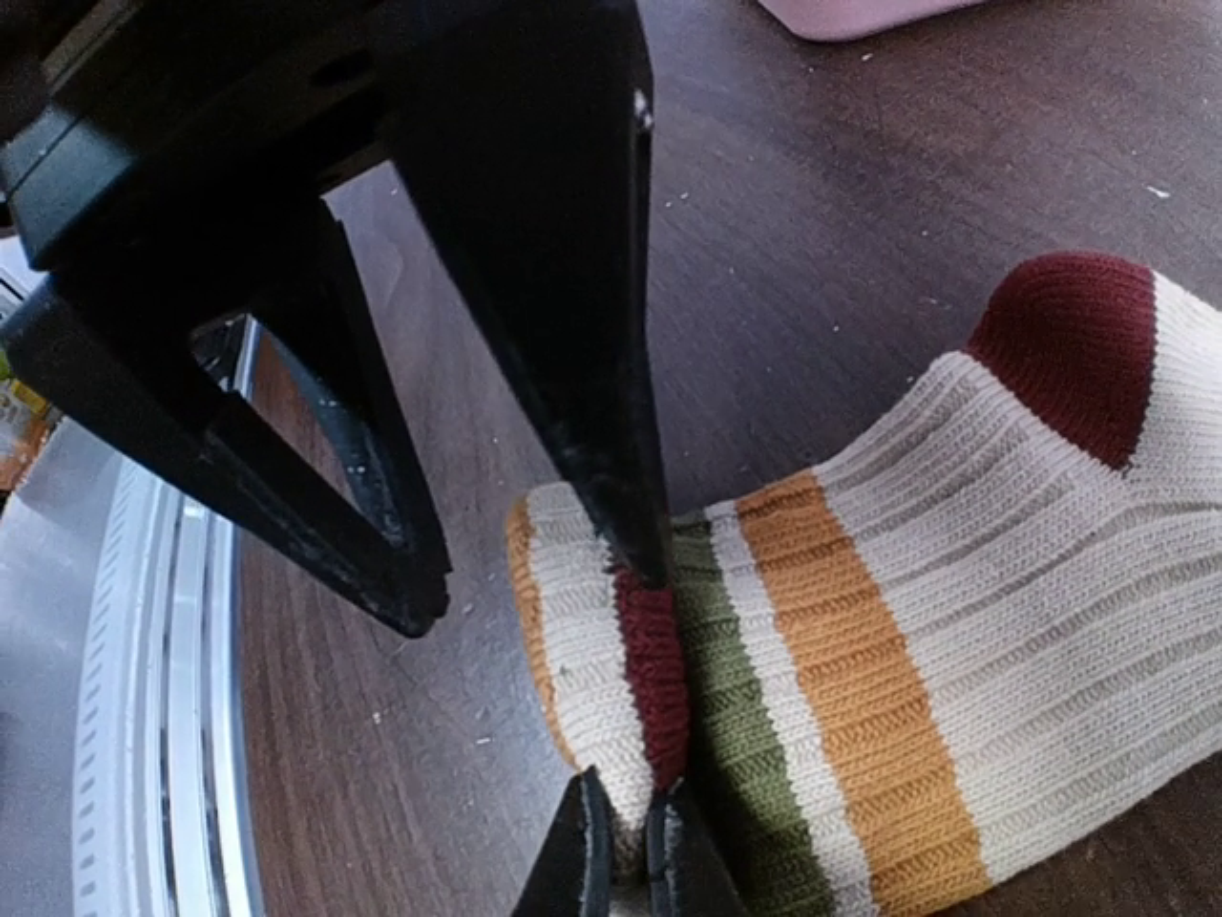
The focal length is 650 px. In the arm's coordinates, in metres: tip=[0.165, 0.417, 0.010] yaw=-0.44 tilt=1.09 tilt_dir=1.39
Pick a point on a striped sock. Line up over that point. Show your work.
Striped sock: pixel (955, 595)
Going straight down, the gripper lands at: (658, 804)
Offset right in the image ≈ 0.054 m
Offset up in the image ≈ 0.026 m
Image right, in the arm's axes = (cos(yaw), sin(yaw)) = (cos(-0.44), sin(-0.44)) = (0.905, -0.426)
Image up, in the arm's axes = (-sin(yaw), cos(yaw)) = (0.426, 0.905)
Move = offset right × image right + offset up × image up = 0.054 × (0.905, -0.426) + 0.026 × (0.426, 0.905) = (0.060, 0.001) m
Goal = tip + move = (0.165, 0.417) + (0.060, 0.001) = (0.225, 0.418) m
Distance to move = √(0.060² + 0.001²) = 0.060 m
Lined up before moving (within 0.02 m)? 0.060 ≥ 0.02, so no
